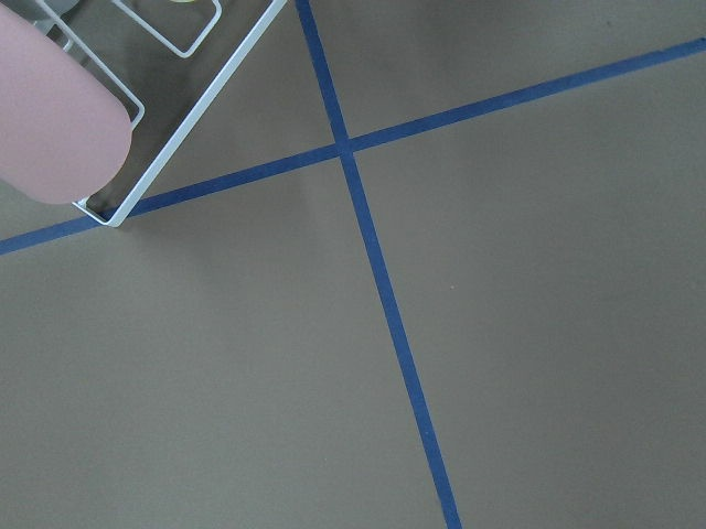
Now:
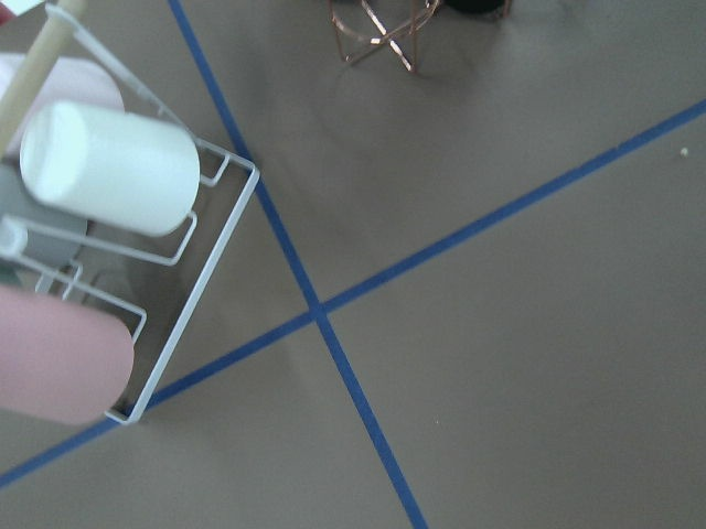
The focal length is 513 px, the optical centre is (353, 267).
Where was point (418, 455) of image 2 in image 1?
[423, 318]
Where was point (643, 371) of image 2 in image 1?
[671, 277]
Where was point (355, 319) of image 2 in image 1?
[384, 163]
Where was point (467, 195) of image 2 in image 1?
[535, 53]
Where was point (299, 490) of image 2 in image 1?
[289, 332]
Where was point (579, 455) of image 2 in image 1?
[587, 347]
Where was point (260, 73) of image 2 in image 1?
out of view
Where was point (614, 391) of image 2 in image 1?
[638, 291]
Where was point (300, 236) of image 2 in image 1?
[340, 58]
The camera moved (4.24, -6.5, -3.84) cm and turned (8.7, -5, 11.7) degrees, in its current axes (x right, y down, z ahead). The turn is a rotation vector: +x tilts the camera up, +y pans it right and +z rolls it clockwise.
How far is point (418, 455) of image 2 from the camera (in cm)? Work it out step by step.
Same point in image 1: (423, 318)
Lens distortion: small
Without the rotation = (423, 318) rotated by (-8.7, 5, -11.7) degrees = (489, 379)
Shift in y = 379 − 455 = -76 px
Pixels from centre = 379 − 267 = 112 px
Depth = (focal length × move down − pixels from centre × move ahead) / shift = (513 × (-6.5) − 112 × (-3.84)) / (-76) = (-3334.5 − (-430.08)) / (-76) = -2904.42 / (-76) = 38.2 cm
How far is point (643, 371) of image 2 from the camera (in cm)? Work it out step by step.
Same point in image 1: (671, 277)
Lens distortion: small
Without the rotation = (671, 277) rotated by (-8.7, 5, -11.7) degrees = (741, 284)
Shift in x = 741 − 643 = 98 px
Pixels from centre = 741 − 353 = 388 px
Depth = (focal length × move right − pixels from centre × move ahead) / shift = (513 × 4.24 − 388 × (-3.84)) / 98 = (2175.12 − (-1489.92)) / 98 = 3665.04 / 98 = 37.4 cm
